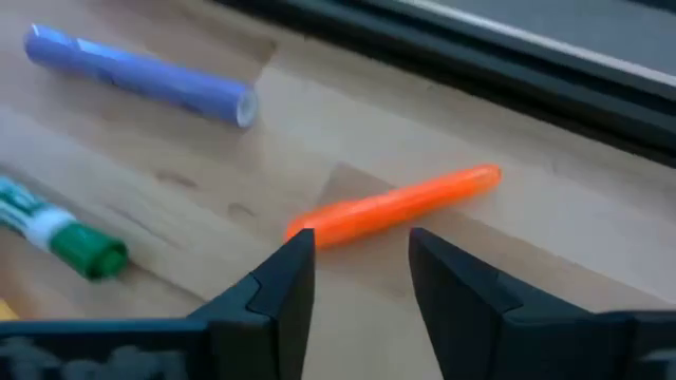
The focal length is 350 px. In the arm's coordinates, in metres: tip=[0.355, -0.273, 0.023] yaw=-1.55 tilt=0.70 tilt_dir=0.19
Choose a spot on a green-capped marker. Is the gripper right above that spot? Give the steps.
Green-capped marker: at (63, 234)
Where the gripper would land: (372, 258)
Gap right in the image ≈ -0.124 m
Gap up in the image ≈ 0.008 m
Image right, in the arm's axes = (cos(yaw), sin(yaw)) = (cos(-1.55), sin(-1.55)) = (0.021, -1.000)
Image up, in the arm's axes = (-sin(yaw), cos(yaw)) = (1.000, 0.021)
Move = gap right × image right + gap up × image up = -0.124 × (0.021, -1.000) + 0.008 × (1.000, 0.021) = (0.005, 0.124) m
New position = tip + move = (0.355, -0.273) + (0.005, 0.124) = (0.360, -0.149) m
Distance to move = √(0.005² + 0.124²) = 0.124 m
Lined up (within 0.02 m)? 0.124 ≥ 0.02, so no
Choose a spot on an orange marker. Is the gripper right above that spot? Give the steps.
Orange marker: at (396, 206)
Where the gripper would land: (372, 258)
Gap right in the image ≈ 0.010 m
Gap up in the image ≈ 0.019 m
Image right, in the arm's axes = (cos(yaw), sin(yaw)) = (cos(-1.55), sin(-1.55)) = (0.021, -1.000)
Image up, in the arm's axes = (-sin(yaw), cos(yaw)) = (1.000, 0.021)
Move = gap right × image right + gap up × image up = 0.010 × (0.021, -1.000) + 0.019 × (1.000, 0.021) = (0.019, -0.010) m
New position = tip + move = (0.355, -0.273) + (0.019, -0.010) = (0.374, -0.283) m
Distance to move = √(0.019² + (-0.010)²) = 0.021 m
Lined up (within 0.02 m)? 0.021 ≥ 0.02, so no
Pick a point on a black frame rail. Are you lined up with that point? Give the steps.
Black frame rail: at (508, 63)
Where the gripper would land: (372, 258)
Gap right in the image ≈ 0.062 m
Gap up in the image ≈ 0.082 m
Image right, in the arm's axes = (cos(yaw), sin(yaw)) = (cos(-1.55), sin(-1.55)) = (0.021, -1.000)
Image up, in the arm's axes = (-sin(yaw), cos(yaw)) = (1.000, 0.021)
Move = gap right × image right + gap up × image up = 0.062 × (0.021, -1.000) + 0.082 × (1.000, 0.021) = (0.083, -0.060) m
New position = tip + move = (0.355, -0.273) + (0.083, -0.060) = (0.438, -0.333) m
Distance to move = √(0.083² + (-0.060)²) = 0.102 m
Lined up (within 0.02 m)? 0.102 ≥ 0.02, so no
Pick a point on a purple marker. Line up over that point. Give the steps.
Purple marker: at (143, 77)
Where the gripper would land: (372, 258)
Gap right in the image ≈ -0.100 m
Gap up in the image ≈ 0.079 m
Image right, in the arm's axes = (cos(yaw), sin(yaw)) = (cos(-1.55), sin(-1.55)) = (0.021, -1.000)
Image up, in the arm's axes = (-sin(yaw), cos(yaw)) = (1.000, 0.021)
Move = gap right × image right + gap up × image up = -0.100 × (0.021, -1.000) + 0.079 × (1.000, 0.021) = (0.077, 0.102) m
New position = tip + move = (0.355, -0.273) + (0.077, 0.102) = (0.432, -0.171) m
Distance to move = √(0.077² + 0.102²) = 0.128 m
Lined up already (within 0.02 m)? 0.128 ≥ 0.02, so no
